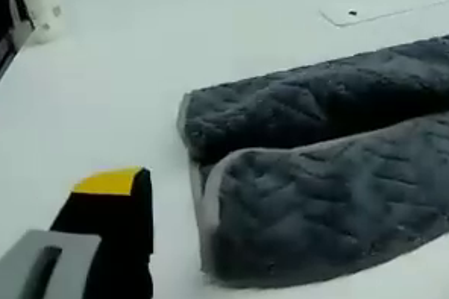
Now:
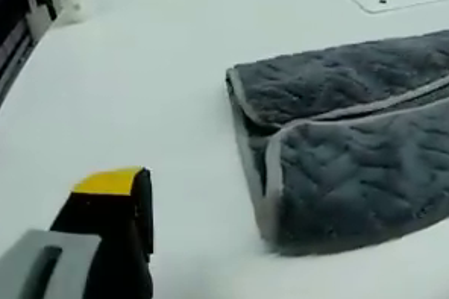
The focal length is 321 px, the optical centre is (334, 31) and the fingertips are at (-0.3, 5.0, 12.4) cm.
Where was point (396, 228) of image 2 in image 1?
[344, 266]
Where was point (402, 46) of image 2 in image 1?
[367, 62]
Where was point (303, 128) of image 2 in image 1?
[249, 156]
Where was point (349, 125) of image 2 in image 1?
[300, 152]
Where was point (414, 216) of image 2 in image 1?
[364, 253]
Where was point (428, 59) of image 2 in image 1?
[393, 77]
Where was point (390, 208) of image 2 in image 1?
[335, 246]
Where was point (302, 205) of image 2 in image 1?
[239, 242]
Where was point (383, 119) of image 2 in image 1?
[337, 144]
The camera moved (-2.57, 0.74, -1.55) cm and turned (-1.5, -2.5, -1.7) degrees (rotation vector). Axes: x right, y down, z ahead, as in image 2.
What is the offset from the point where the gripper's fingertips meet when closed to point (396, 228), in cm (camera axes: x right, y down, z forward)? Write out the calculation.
Same point in image 1: (344, 266)
Lens distortion: too large to triangulate
Depth: about 14.4 cm
Right of the camera: about 3.3 cm
Down from the camera: about 10.4 cm
Offset = (right, down, depth) - fingertips = (3.3, 10.4, 14.4) - (-0.3, 5.0, 12.4) = (3.6, 5.4, 2.0) cm
Between the fingers? no
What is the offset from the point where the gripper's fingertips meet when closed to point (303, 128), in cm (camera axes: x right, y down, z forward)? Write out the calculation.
Same point in image 1: (249, 156)
Lens distortion: too large to triangulate
Depth: about 19.7 cm
Right of the camera: about -2.0 cm
Down from the camera: about 6.2 cm
Offset = (right, down, depth) - fingertips = (-2.0, 6.2, 19.7) - (-0.3, 5.0, 12.4) = (-1.7, 1.2, 7.3) cm
Between the fingers? no
